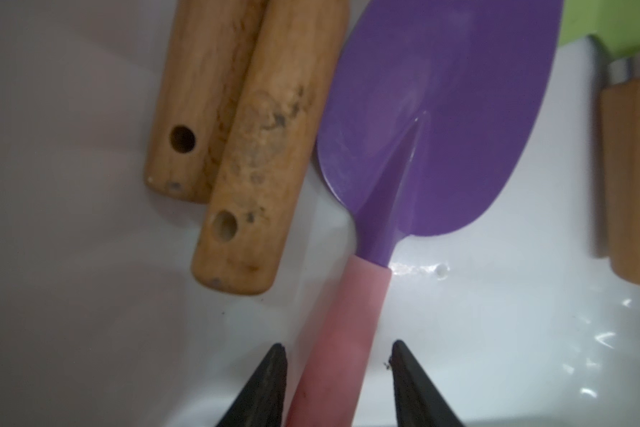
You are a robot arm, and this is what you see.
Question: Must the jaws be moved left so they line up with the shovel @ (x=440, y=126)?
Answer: No

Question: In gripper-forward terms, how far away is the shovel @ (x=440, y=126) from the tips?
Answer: 2.7 cm

